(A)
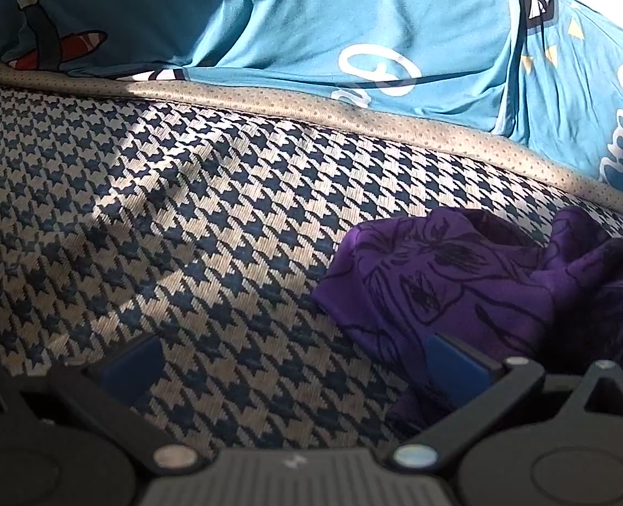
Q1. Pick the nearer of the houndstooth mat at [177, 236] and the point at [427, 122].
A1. the houndstooth mat at [177, 236]

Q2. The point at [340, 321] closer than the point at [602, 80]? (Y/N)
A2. Y

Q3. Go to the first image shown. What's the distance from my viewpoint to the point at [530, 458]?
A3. 5.3 cm

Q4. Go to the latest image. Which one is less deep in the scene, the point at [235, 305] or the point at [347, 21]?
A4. the point at [235, 305]

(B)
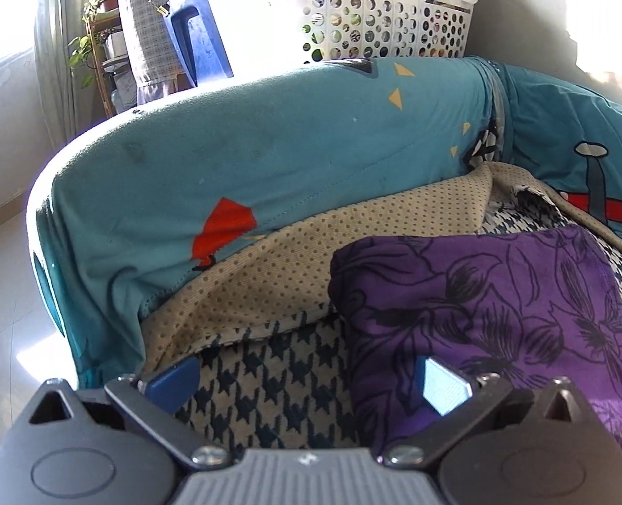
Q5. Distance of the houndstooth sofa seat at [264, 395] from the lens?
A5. 20.1 cm

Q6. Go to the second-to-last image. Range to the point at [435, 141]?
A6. 35.0 cm

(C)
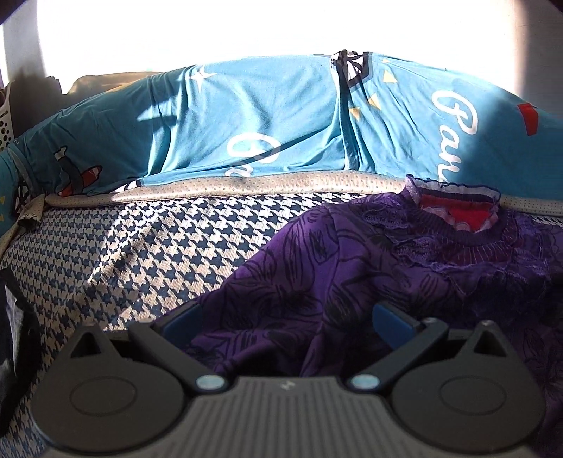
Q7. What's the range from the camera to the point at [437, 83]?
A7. 27.2 cm

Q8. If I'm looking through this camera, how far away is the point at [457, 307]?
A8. 17.6 cm

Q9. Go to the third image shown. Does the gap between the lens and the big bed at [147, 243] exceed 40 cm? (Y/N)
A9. N

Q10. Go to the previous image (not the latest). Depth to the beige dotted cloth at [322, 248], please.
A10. 29.2 cm

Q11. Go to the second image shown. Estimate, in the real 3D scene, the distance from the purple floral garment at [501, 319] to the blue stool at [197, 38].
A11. 65.3 cm

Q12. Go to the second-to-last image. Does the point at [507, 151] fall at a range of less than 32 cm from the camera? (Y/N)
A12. N

